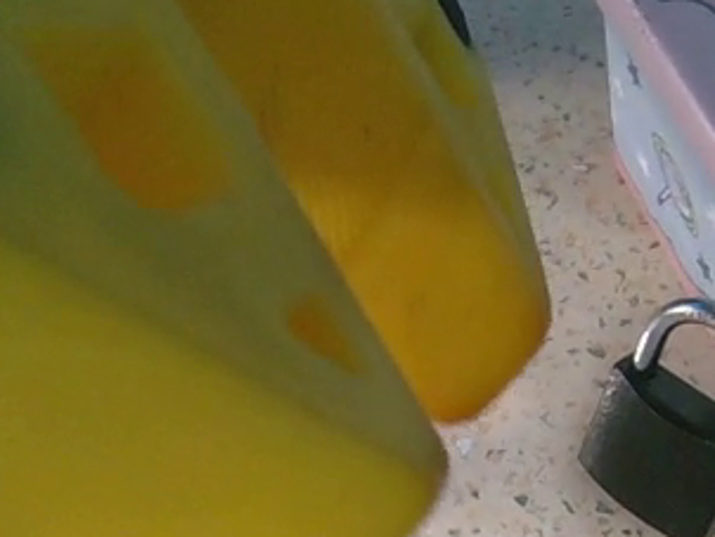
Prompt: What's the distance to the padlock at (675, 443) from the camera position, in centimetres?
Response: Close to 17.8 centimetres.

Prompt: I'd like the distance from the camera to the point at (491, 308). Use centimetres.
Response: About 8.4 centimetres.

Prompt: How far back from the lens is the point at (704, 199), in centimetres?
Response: I'd estimate 17.6 centimetres.

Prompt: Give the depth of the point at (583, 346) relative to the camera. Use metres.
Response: Depth: 0.221 metres.

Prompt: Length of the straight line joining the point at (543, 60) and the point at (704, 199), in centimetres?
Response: 10.3 centimetres

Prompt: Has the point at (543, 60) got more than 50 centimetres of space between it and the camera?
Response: Nope.

